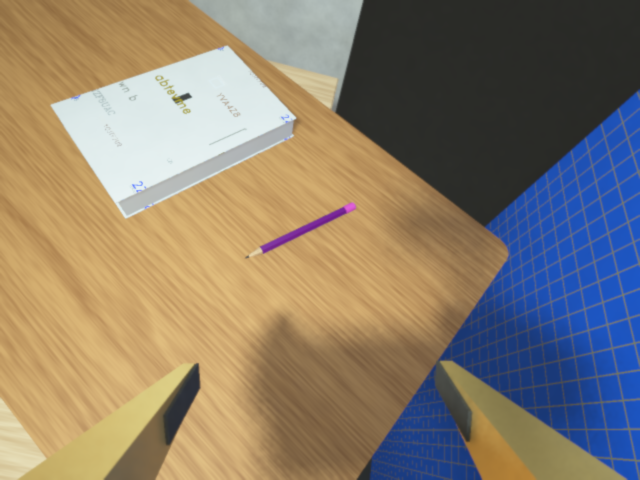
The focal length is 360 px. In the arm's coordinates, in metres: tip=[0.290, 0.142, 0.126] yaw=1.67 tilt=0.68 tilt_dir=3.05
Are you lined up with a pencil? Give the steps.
Pencil: pixel (302, 230)
Spot straight below the gripper: (287, 401)
Error right in the picture ≈ 0.008 m
Error up in the picture ≈ 0.155 m
Picture right, in the arm's axes = (cos(yaw), sin(yaw)) = (cos(1.67), sin(1.67)) = (-0.099, 0.995)
Picture up, in the arm's axes = (-sin(yaw), cos(yaw)) = (-0.995, -0.099)
Move = error right × picture right + error up × picture up = 0.008 × (-0.099, 0.995) + 0.155 × (-0.995, -0.099) = (-0.155, -0.007) m
Goal = tip + move = (0.290, 0.142) + (-0.155, -0.007) = (0.135, 0.135) m
Length of the move = √((-0.155)² + (-0.007)²) = 0.155 m
Lined up (within 0.02 m)? 0.155 ≥ 0.02, so no
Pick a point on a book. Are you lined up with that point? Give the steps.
Book: pixel (174, 127)
Spot straight below the gripper: (287, 401)
Error right in the picture ≈ -0.126 m
Error up in the picture ≈ 0.254 m
Picture right, in the arm's axes = (cos(yaw), sin(yaw)) = (cos(1.67), sin(1.67)) = (-0.099, 0.995)
Picture up, in the arm's axes = (-sin(yaw), cos(yaw)) = (-0.995, -0.099)
Move = error right × picture right + error up × picture up = -0.126 × (-0.099, 0.995) + 0.254 × (-0.995, -0.099) = (-0.240, -0.151) m
Goal = tip + move = (0.290, 0.142) + (-0.240, -0.151) = (0.050, -0.009) m
Length of the move = √((-0.240)² + (-0.151)²) = 0.284 m
Lined up (within 0.02 m)? 0.284 ≥ 0.02, so no
